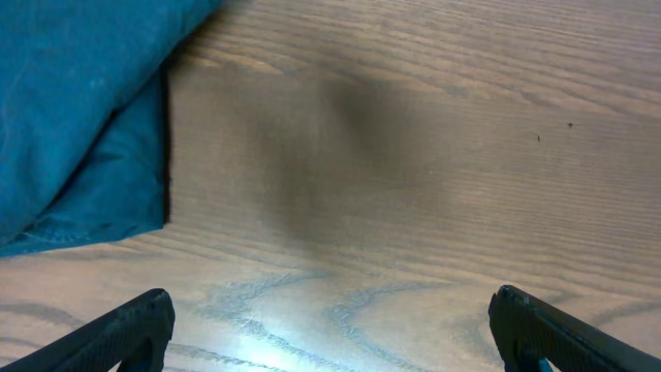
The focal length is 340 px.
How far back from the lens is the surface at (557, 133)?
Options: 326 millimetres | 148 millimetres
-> 326 millimetres
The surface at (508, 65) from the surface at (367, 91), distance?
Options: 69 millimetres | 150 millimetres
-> 150 millimetres
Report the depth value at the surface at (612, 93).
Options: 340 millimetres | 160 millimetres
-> 340 millimetres
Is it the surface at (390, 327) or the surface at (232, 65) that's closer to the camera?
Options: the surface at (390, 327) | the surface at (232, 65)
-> the surface at (390, 327)
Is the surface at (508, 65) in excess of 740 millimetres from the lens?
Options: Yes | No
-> No
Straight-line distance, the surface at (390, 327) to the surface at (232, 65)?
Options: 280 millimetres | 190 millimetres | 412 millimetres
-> 280 millimetres
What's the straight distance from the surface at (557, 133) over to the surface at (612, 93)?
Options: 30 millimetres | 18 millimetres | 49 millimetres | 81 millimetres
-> 81 millimetres
